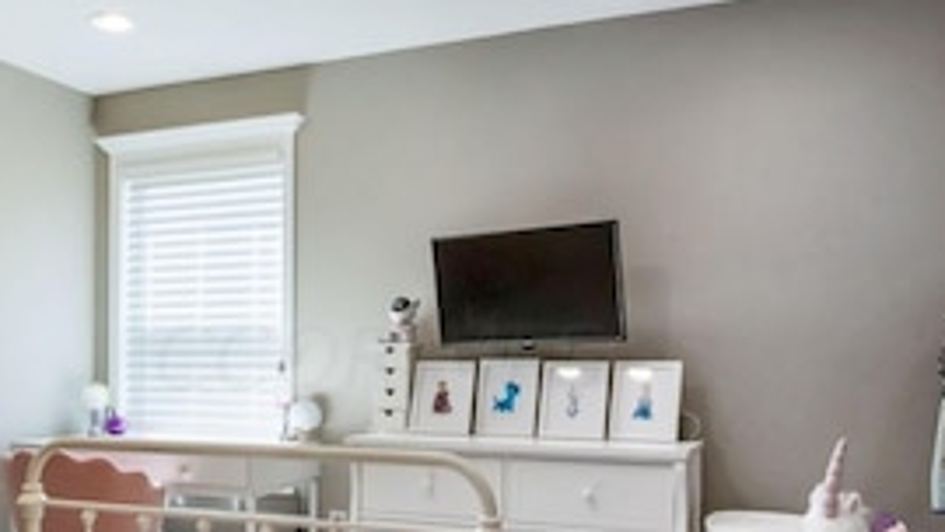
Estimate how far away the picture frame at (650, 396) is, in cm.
340.0
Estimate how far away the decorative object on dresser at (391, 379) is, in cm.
380.1
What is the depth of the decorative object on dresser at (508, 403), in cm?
362.9
